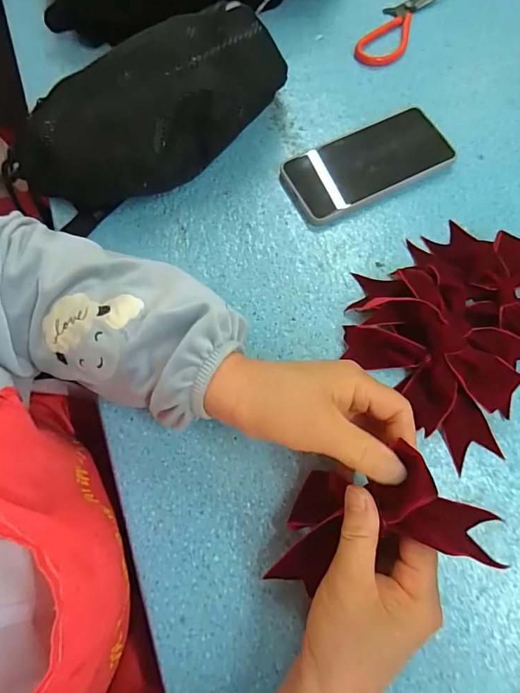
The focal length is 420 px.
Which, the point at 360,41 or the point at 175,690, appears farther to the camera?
the point at 360,41

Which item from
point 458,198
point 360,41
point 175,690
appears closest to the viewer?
point 175,690

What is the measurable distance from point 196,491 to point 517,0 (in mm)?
657

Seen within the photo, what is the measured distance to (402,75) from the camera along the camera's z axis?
43.3 centimetres

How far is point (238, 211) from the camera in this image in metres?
0.393

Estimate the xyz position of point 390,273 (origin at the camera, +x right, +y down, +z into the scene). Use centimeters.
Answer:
(11.9, -6.7, 36.6)

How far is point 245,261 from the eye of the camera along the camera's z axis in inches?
14.90

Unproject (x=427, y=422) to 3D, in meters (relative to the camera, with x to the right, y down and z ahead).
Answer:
(0.130, 0.057, 0.318)

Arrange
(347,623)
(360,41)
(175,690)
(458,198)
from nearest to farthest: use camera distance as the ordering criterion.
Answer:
(347,623)
(175,690)
(458,198)
(360,41)

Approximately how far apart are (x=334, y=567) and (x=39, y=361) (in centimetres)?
23.6

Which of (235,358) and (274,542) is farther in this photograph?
(274,542)

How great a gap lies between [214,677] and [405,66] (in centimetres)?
58.3

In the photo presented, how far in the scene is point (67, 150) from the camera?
37.2cm

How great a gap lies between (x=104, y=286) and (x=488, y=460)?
0.315 m

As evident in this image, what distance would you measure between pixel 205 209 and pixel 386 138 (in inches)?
7.61

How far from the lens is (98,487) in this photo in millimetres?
357

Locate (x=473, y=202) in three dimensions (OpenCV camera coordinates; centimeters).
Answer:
(20.9, -14.1, 38.5)

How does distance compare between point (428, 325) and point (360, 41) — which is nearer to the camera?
point (428, 325)

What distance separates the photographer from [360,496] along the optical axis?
0.252 metres

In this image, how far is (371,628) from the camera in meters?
0.227

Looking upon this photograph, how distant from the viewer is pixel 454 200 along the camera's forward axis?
38.7cm

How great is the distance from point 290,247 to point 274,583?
271 millimetres

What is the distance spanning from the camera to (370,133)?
40.1cm
